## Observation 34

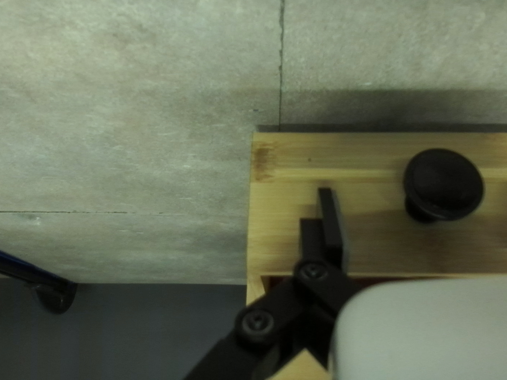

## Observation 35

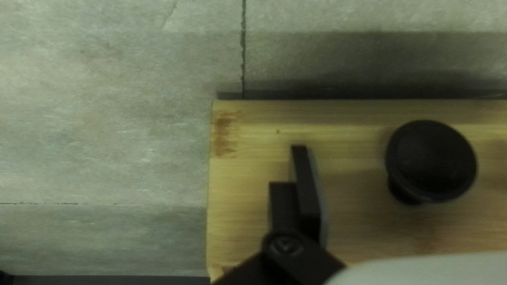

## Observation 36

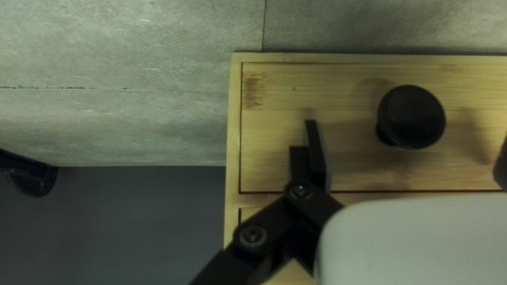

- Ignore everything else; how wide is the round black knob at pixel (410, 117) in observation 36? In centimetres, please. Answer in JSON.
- {"result_cm": 3.0}
